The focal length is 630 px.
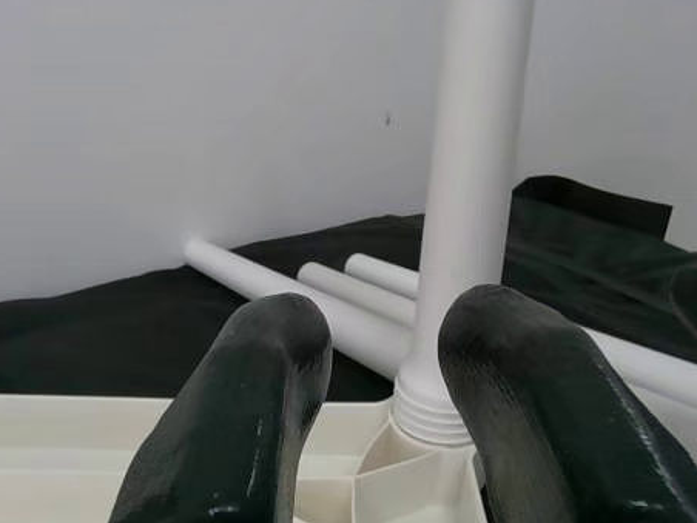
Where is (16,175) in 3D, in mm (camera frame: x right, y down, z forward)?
(-237, -62, 440)

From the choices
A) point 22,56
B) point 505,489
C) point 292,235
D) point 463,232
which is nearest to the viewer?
point 505,489

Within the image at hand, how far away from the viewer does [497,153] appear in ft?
0.862

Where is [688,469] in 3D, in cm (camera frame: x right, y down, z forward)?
(3.3, 2.0, 6.1)

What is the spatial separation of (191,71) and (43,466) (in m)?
0.321

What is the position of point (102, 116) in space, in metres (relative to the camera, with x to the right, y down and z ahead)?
(-0.183, -0.108, 0.462)

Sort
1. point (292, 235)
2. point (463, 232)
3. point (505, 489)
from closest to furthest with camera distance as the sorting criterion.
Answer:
point (505, 489) → point (463, 232) → point (292, 235)

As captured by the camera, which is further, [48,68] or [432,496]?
[48,68]

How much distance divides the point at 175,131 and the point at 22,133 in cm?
11.1

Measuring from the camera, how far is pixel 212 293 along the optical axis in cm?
50.2

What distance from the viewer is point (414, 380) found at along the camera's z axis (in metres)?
0.290

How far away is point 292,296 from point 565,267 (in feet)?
1.677

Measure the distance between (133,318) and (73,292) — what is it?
63mm

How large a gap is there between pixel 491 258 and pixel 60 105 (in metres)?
0.336

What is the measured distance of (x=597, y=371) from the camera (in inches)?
2.76

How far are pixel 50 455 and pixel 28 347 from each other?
0.154m

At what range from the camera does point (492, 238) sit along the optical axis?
27.4 centimetres

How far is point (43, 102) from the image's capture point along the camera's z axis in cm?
43.8

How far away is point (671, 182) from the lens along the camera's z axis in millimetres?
876

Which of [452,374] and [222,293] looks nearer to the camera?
[452,374]

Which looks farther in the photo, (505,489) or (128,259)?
(128,259)

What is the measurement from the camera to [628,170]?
85.2cm

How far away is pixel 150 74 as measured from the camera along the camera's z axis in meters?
0.476
